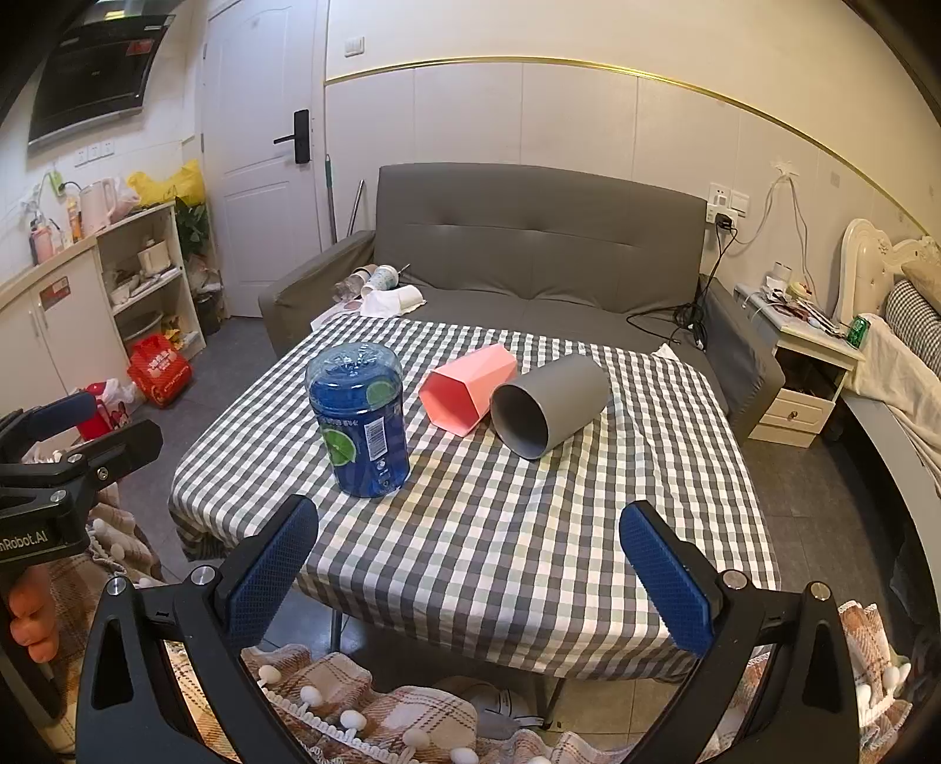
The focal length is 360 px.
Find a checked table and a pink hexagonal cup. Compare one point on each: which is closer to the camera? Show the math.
Checked table: at (530, 518), depth ~ 26.1 cm
Pink hexagonal cup: at (468, 388), depth ~ 30.9 cm
Comparison: 26.1 < 30.9
Closer to the camera: checked table
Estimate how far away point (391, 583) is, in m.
0.218
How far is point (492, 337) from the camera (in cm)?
49.3
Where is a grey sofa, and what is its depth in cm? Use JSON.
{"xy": [530, 247], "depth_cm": 110.3}
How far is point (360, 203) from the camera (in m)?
1.267
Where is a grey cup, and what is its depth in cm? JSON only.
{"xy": [547, 406], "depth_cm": 28.2}
